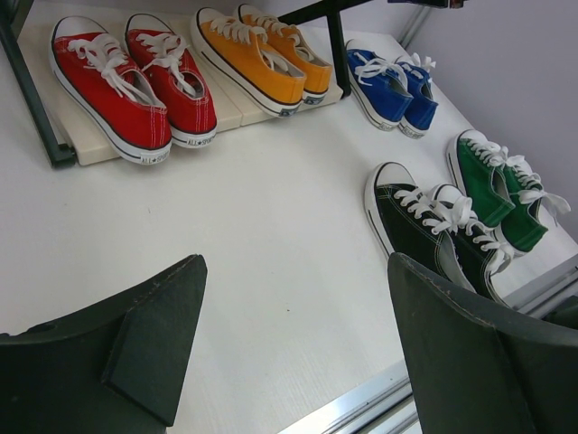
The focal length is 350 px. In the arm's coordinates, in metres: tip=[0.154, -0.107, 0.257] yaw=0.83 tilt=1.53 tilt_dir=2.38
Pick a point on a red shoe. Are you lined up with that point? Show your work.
Red shoe: at (95, 71)
Spot straight below the gripper: (210, 386)
Gap right in the picture ≈ -0.193 m
Gap up in the picture ≈ 0.309 m
Picture right, in the arm's axes = (cos(yaw), sin(yaw)) = (cos(0.83), sin(0.83)) = (0.675, 0.738)
Picture up, in the arm's axes = (-sin(yaw), cos(yaw)) = (-0.738, 0.675)
Move = gap right × picture right + gap up × picture up = -0.193 × (0.675, 0.738) + 0.309 × (-0.738, 0.675) = (-0.358, 0.066) m
Goal = tip + move = (0.154, -0.107) + (-0.358, 0.066) = (-0.204, -0.041) m
Length of the move = √((-0.358)² + 0.066²) = 0.364 m
Lined up (within 0.02 m)? 0.364 ≥ 0.02, so no
